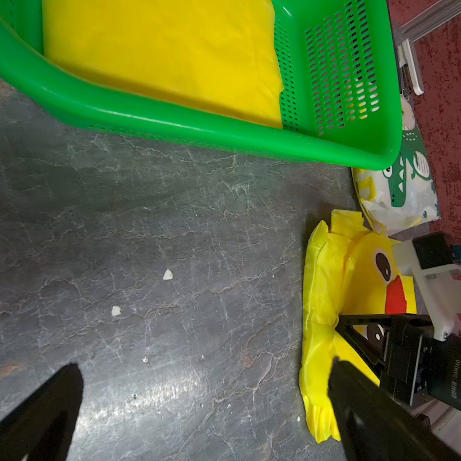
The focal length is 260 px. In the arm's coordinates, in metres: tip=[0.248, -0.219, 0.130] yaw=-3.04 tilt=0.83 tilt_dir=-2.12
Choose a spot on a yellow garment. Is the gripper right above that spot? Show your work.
Yellow garment: at (187, 53)
Where the gripper would land: (118, 322)
Gap right in the image ≈ 0.038 m
Gap up in the image ≈ 0.208 m
Image right, in the arm's axes = (cos(yaw), sin(yaw)) = (cos(-3.04), sin(-3.04)) = (-0.995, -0.101)
Image up, in the arm's axes = (-sin(yaw), cos(yaw)) = (0.101, -0.995)
Move = gap right × image right + gap up × image up = 0.038 × (-0.995, -0.101) + 0.208 × (0.101, -0.995) = (-0.017, -0.211) m
Goal = tip + move = (0.248, -0.219) + (-0.017, -0.211) = (0.231, -0.430) m
Distance to move = √((-0.017)² + (-0.211)²) = 0.212 m
Lined up (within 0.02 m)? 0.212 ≥ 0.02, so no
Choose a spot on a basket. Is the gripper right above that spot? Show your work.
Basket: at (340, 103)
Where the gripper would land: (118, 322)
Gap right in the image ≈ 0.240 m
Gap up in the image ≈ 0.226 m
Image right, in the arm's axes = (cos(yaw), sin(yaw)) = (cos(-3.04), sin(-3.04)) = (-0.995, -0.101)
Image up, in the arm's axes = (-sin(yaw), cos(yaw)) = (0.101, -0.995)
Move = gap right × image right + gap up × image up = 0.240 × (-0.995, -0.101) + 0.226 × (0.101, -0.995) = (-0.216, -0.249) m
Goal = tip + move = (0.248, -0.219) + (-0.216, -0.249) = (0.032, -0.468) m
Distance to move = √((-0.216)² + (-0.249)²) = 0.330 m
Lined up (within 0.02 m)? 0.330 ≥ 0.02, so no
